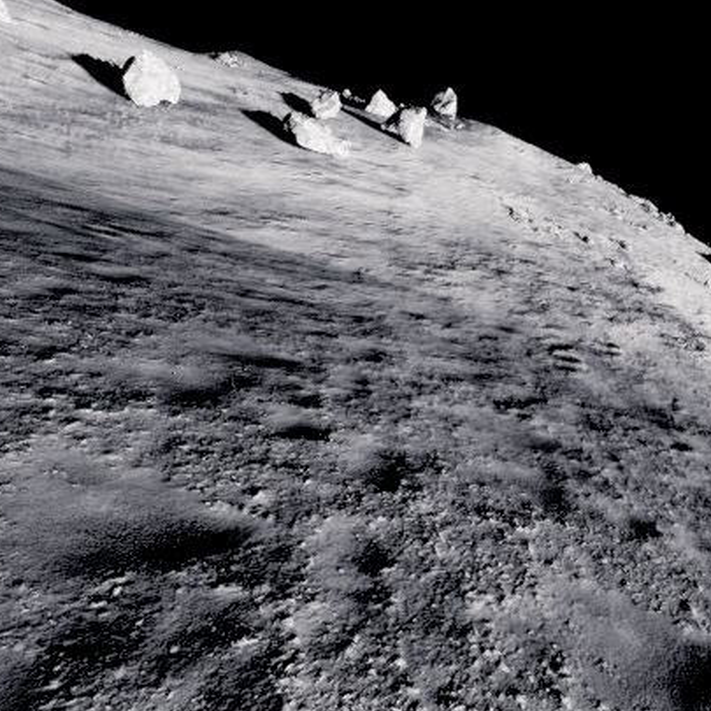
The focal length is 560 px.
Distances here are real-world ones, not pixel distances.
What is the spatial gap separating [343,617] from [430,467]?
2754mm

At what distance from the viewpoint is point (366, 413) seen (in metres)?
7.01

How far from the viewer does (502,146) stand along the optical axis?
5695 cm

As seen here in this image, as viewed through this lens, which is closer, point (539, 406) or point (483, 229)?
point (539, 406)

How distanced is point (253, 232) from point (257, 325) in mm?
8706

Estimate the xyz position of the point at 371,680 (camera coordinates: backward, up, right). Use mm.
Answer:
(-3076, -1850, 95)

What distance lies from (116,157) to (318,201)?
7330 mm

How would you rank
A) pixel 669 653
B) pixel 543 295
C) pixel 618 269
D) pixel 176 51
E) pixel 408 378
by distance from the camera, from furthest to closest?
1. pixel 176 51
2. pixel 618 269
3. pixel 543 295
4. pixel 408 378
5. pixel 669 653

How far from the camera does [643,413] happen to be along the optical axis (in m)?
11.9

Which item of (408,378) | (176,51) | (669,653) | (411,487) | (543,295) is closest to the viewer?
(669,653)

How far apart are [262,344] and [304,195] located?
16376 mm

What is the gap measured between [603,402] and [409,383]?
17.5 feet

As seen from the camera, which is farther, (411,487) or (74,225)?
(74,225)

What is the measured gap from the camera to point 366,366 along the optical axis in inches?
349

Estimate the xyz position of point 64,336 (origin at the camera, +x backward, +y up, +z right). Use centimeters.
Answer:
(-637, 19, -313)

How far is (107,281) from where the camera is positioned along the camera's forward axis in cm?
879

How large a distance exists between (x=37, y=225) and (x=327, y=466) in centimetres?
832

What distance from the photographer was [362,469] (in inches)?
217

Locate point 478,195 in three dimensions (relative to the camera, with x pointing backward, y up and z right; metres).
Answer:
(-36.05, 10.08, 7.93)

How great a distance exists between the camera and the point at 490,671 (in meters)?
3.41

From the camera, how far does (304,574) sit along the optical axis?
12.3 feet

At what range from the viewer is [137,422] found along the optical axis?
5056 millimetres

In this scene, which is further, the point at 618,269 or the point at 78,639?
the point at 618,269
